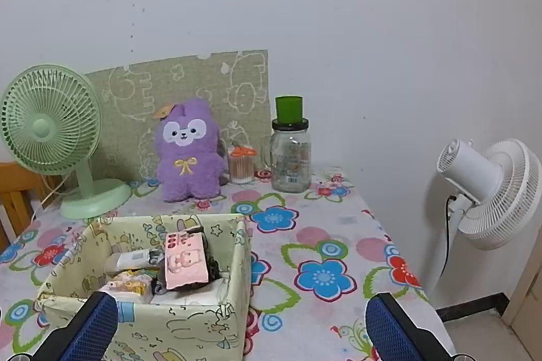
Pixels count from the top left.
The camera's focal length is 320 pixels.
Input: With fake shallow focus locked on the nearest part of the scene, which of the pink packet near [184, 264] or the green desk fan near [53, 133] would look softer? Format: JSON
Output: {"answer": "the green desk fan"}
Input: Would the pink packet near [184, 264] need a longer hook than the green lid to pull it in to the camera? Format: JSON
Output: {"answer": "no"}
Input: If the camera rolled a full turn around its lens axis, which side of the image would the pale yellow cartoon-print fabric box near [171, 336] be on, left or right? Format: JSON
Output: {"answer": "left"}
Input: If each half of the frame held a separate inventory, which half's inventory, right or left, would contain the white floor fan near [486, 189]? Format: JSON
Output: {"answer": "right"}
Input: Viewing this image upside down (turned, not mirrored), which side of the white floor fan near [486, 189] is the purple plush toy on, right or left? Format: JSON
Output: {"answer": "right"}
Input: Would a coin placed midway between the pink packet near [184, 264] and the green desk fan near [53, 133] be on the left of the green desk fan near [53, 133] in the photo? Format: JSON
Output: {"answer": "no"}
